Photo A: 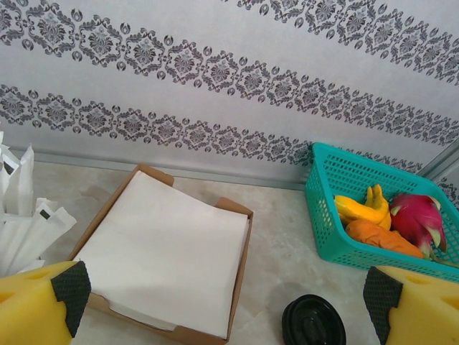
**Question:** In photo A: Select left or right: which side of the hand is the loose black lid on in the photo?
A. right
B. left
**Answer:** A.

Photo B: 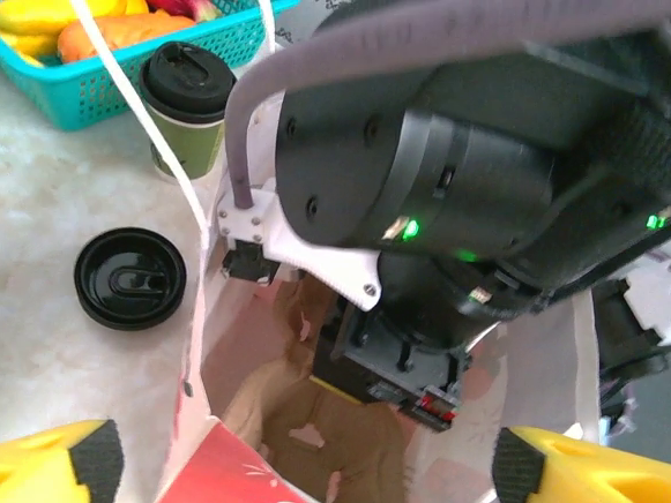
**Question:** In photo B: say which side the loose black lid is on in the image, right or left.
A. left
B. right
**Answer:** A.

